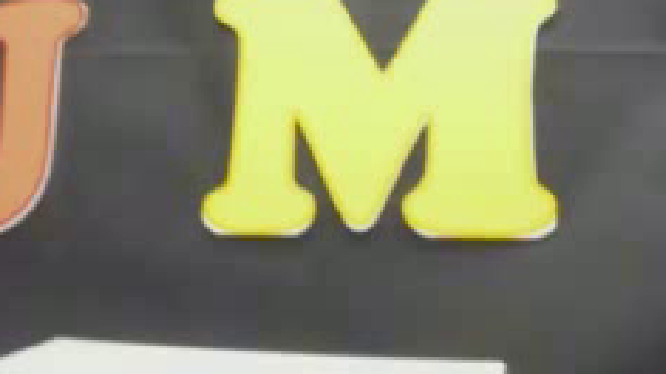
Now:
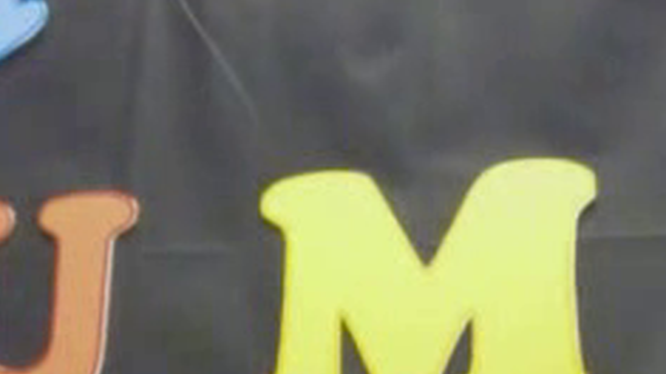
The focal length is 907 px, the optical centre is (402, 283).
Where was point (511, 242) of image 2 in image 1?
[469, 50]
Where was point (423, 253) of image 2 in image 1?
[380, 58]
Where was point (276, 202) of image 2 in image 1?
[230, 4]
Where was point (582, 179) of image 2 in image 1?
out of view
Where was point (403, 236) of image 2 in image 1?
[360, 40]
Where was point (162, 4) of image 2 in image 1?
out of view
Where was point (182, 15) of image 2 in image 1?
out of view
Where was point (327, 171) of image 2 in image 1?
out of view
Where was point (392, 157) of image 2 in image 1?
out of view
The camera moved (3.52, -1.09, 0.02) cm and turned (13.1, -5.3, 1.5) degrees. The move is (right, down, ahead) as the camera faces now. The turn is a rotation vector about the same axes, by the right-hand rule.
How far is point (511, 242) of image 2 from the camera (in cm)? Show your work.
Match in image 1: (469, 50)
Lens distortion: too large to triangulate
Estimated depth: about 89.4 cm
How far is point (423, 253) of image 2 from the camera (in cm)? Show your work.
Match in image 1: (380, 58)
Lens distortion: too large to triangulate
Estimated depth: about 91.5 cm
